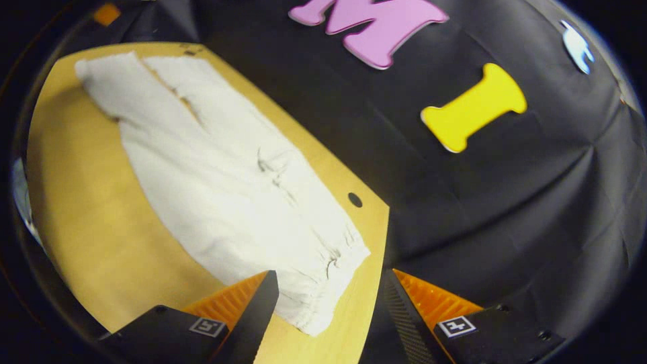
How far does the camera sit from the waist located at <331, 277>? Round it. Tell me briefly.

It's about 33 cm away.

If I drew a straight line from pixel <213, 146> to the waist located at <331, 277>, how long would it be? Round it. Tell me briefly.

That's roughly 34 cm.

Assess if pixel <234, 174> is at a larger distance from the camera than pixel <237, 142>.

No.

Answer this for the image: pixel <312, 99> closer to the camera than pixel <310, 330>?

No.

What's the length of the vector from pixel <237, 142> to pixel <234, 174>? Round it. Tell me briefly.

Estimated: 10 cm.

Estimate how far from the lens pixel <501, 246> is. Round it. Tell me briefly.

The depth is 48 cm.

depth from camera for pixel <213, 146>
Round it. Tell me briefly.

It's 37 cm away.

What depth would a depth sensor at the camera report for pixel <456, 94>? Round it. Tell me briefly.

Looks like 42 cm.

